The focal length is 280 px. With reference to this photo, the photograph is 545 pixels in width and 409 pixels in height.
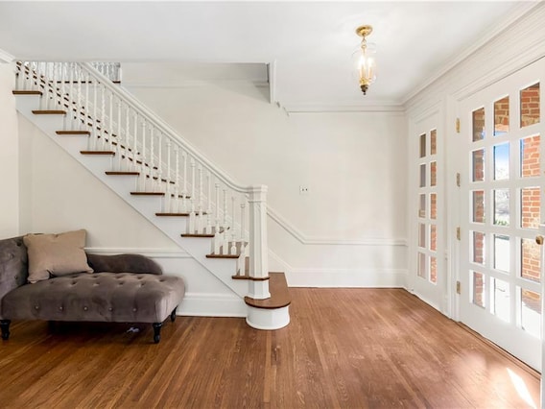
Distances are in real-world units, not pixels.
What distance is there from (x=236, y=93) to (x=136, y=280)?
2.66m

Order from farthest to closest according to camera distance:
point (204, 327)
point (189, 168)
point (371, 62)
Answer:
1. point (189, 168)
2. point (204, 327)
3. point (371, 62)

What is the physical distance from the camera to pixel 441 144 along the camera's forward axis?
2.96 meters

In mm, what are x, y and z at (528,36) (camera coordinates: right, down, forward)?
(1780, -1169, 2005)

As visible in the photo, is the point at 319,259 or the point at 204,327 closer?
the point at 204,327

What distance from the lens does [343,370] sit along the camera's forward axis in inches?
74.5

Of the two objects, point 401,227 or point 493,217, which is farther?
point 401,227

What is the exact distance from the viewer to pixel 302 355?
205 cm

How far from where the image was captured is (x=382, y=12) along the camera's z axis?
1.99m

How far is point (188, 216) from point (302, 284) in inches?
72.6

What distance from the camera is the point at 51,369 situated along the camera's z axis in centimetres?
182

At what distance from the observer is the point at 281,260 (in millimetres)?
3737

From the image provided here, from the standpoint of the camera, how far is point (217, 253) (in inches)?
108

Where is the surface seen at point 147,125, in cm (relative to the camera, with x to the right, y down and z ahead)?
(-155, -98, 334)

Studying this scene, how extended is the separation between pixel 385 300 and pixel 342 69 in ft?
8.52

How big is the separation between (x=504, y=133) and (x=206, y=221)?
2.79 meters

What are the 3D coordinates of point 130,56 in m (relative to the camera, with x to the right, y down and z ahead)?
(-1.37, -1.42, 2.59)

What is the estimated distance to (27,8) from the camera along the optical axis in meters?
1.91

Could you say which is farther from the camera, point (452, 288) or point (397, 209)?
point (397, 209)

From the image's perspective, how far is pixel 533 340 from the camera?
1965 mm

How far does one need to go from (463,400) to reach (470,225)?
58.8 inches

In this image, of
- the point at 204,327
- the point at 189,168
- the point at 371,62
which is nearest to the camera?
the point at 371,62

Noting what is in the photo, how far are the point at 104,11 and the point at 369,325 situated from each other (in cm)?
334
